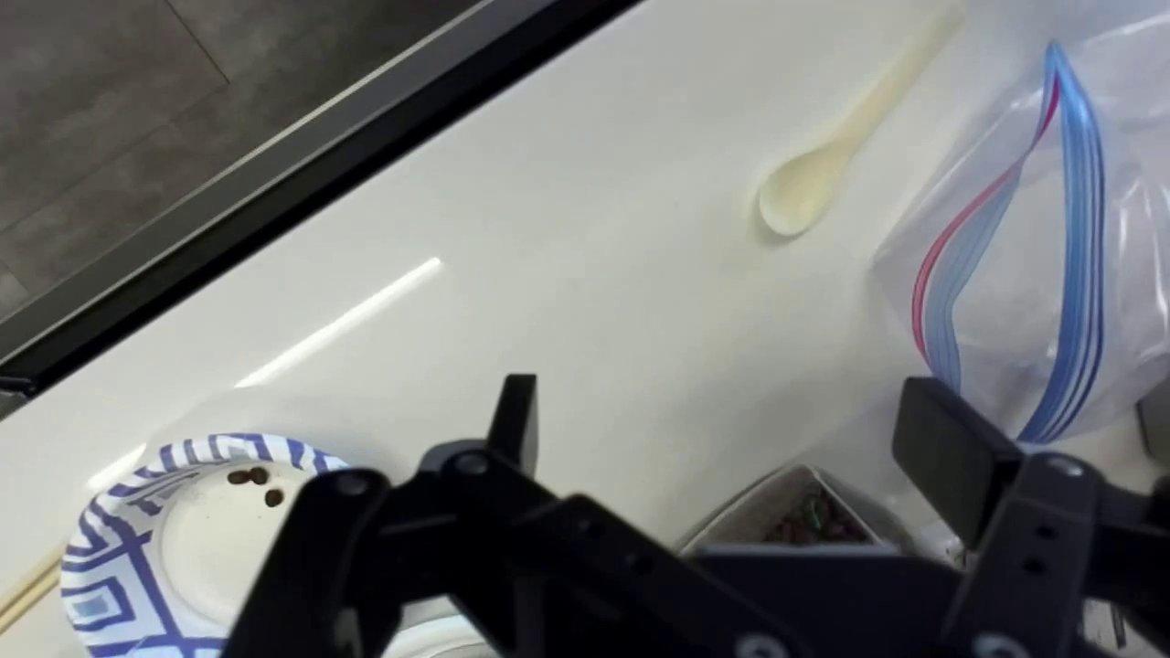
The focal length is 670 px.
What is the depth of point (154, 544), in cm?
34.1
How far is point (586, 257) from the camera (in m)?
0.345
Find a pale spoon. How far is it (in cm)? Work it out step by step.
Location: (844, 145)
Endpoints: (766, 225), (940, 51)
Apparent size = sqrt((940 - 766)**2 + (225 - 51)**2) = 246 px
Physical size ~ 12.5 cm
Depth = focal length * physical size / apparent size = 670 * 12.5 / 246 = 34.0 cm
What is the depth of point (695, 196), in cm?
34.5
